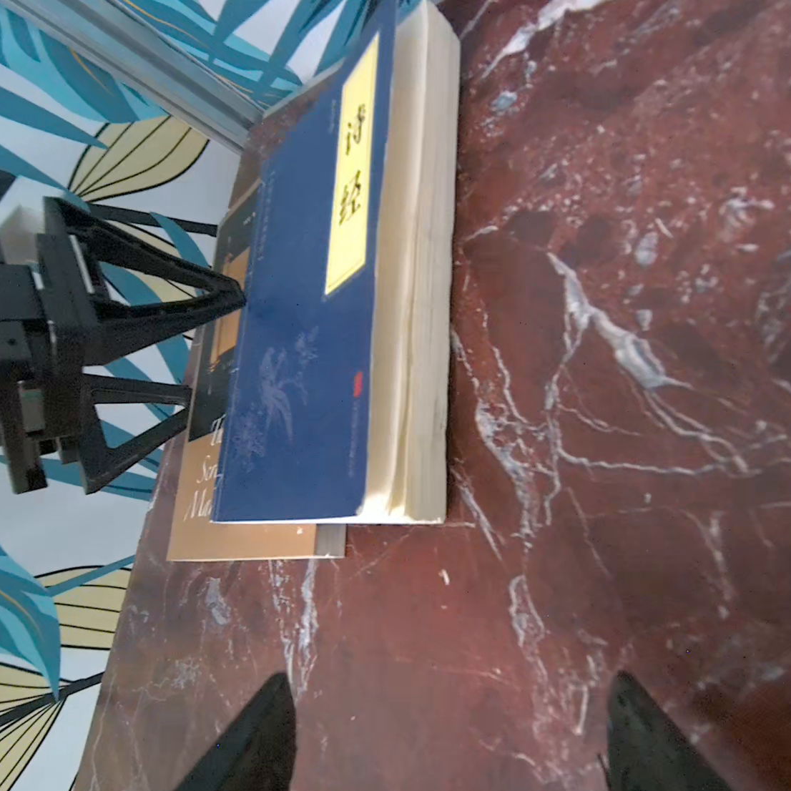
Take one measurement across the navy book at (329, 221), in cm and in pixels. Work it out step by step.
Physical size ≈ 18.4 cm
Edges: (286, 520), (354, 49)
Apparent size = sqrt((354 - 286)^2 + (520 - 49)^2) = 476 px
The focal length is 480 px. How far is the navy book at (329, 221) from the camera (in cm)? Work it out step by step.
Depth = focal length * physical size / apparent size = 480 * 18.4 / 476 = 18.6 cm
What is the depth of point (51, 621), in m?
0.378
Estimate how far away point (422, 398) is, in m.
0.155
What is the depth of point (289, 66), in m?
0.353
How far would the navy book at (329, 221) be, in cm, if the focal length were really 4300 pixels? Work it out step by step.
Depth = focal length * physical size / apparent size = 4300 * 18.4 / 476 = 166.2 cm
